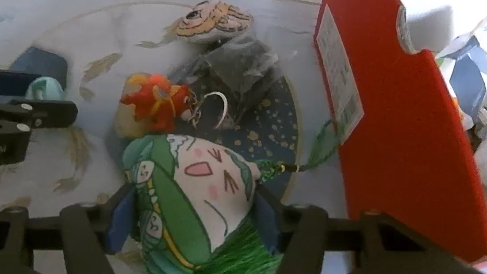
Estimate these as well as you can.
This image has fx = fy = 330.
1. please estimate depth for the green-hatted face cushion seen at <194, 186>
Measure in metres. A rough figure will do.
0.13 m
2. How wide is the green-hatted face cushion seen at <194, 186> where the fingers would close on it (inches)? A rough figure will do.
2 in
